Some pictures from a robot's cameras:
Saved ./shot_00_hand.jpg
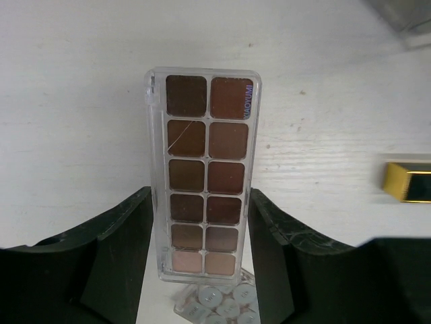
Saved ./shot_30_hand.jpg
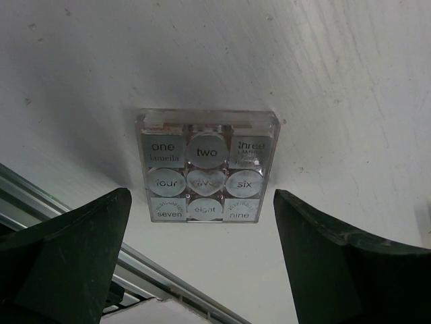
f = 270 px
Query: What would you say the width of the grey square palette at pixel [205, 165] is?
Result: 6.4 cm
